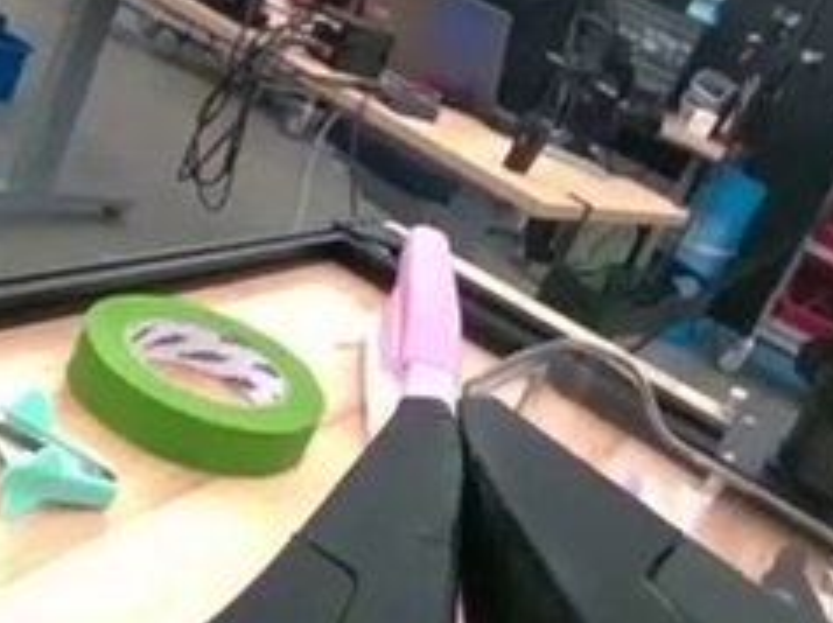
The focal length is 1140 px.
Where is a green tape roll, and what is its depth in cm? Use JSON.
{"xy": [236, 439], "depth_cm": 49.5}
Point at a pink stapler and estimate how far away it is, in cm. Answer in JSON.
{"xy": [414, 337], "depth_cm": 60.4}
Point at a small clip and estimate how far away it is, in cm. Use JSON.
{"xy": [50, 474], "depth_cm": 41.9}
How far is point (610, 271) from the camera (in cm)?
208.8
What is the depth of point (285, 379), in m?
0.56
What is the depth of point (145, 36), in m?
4.84
